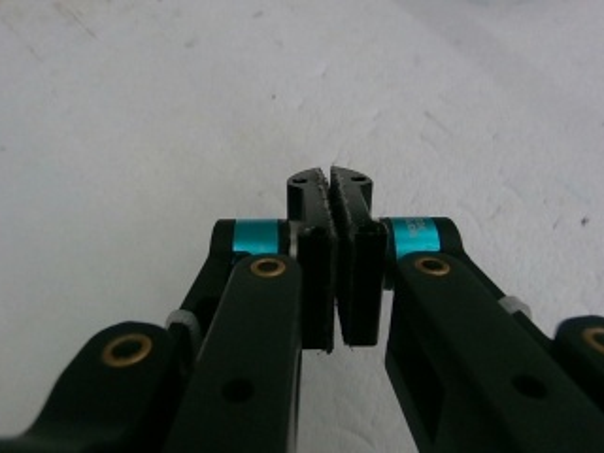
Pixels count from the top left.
Query: What's the distance to the surface at (446,42) from the camera position, in m? Answer in a sentence.
Result: Relative to the camera, the surface at (446,42) sits at a depth of 0.172 m.
Query: Estimate the true distance between the surface at (201,83) and the surface at (446,42). Answer in m. Answer in a sentence.
Result: Taking depth into account, the surface at (201,83) and the surface at (446,42) are 0.103 m apart.
Query: Depth of the surface at (580,102) from the viewer, in m? Answer in a sentence.
Result: The surface at (580,102) appears at a camera distance of 0.162 m.
Query: need distance the surface at (580,102) to the surface at (234,142)
Answer in m. Answer in a sentence.
Result: Going straight from the surface at (580,102) to the surface at (234,142) covers 0.135 m.
